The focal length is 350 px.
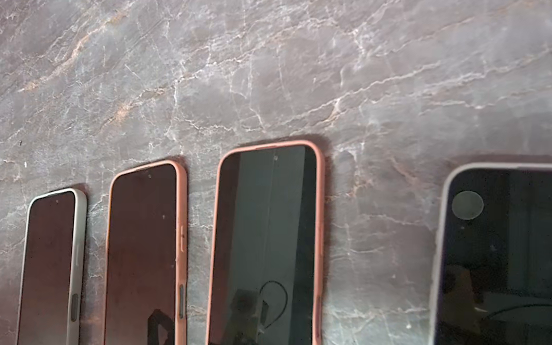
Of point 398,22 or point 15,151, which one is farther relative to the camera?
point 15,151

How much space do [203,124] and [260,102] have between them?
1.94 inches

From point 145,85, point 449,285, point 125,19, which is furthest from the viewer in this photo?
point 125,19

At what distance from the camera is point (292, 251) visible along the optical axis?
211 mm

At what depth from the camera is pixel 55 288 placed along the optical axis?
286mm

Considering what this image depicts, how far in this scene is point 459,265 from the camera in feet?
0.57

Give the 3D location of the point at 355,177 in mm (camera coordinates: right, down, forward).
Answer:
(47, 4, 215)

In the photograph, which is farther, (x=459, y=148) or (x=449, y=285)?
(x=459, y=148)

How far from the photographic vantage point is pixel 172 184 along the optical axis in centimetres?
26.2

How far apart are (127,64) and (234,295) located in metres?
0.23

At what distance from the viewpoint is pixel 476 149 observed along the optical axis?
0.19 meters

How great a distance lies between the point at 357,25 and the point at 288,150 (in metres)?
0.09

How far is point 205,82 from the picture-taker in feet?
0.94

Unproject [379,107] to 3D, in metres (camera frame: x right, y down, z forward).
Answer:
(0.061, -0.035, 0.222)

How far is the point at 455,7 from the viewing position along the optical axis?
22.0cm

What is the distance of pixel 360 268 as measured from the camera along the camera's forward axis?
200 mm

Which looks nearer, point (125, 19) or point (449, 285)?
point (449, 285)

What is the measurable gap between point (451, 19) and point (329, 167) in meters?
0.10

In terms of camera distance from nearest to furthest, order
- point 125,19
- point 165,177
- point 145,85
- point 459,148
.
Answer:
1. point 459,148
2. point 165,177
3. point 145,85
4. point 125,19

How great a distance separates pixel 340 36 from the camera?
24.6 centimetres

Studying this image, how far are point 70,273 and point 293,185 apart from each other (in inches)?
8.32

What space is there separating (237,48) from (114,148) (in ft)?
0.46

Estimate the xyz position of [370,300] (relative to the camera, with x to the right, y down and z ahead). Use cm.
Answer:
(5.1, 6.7, 19.3)
